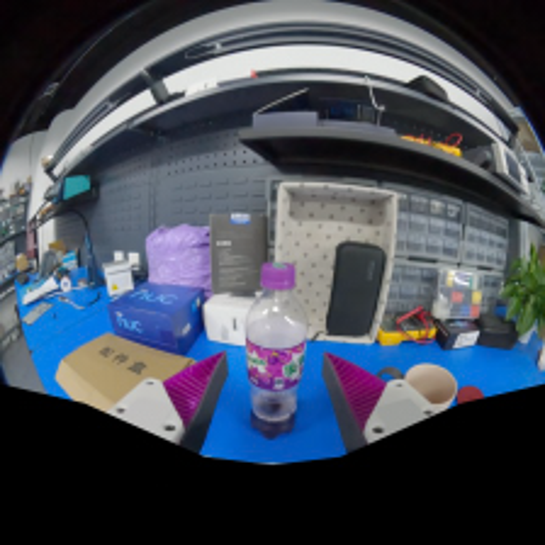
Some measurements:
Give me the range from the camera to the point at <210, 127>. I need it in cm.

Roughly 64.7 cm.

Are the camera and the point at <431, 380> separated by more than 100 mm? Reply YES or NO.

YES.

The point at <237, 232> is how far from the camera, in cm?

About 48.8 cm from the camera.

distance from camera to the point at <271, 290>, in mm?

It's roughly 185 mm from the lens.

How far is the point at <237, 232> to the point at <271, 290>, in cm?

Just about 33.3 cm.

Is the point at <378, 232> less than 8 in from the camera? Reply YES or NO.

NO.

